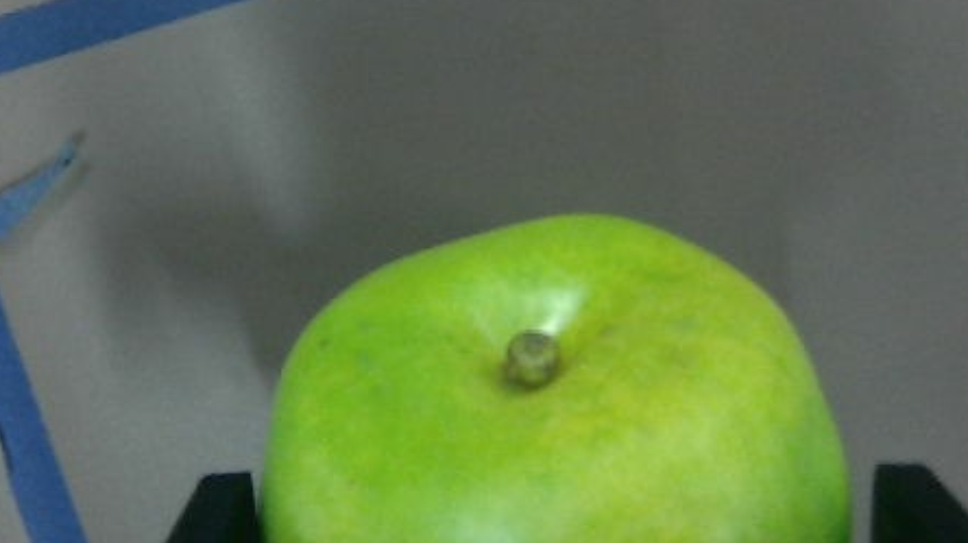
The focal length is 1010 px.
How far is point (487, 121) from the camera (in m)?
0.180
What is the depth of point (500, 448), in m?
0.120
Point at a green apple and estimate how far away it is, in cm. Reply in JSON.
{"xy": [552, 435], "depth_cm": 12.1}
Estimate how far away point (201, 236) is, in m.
0.180
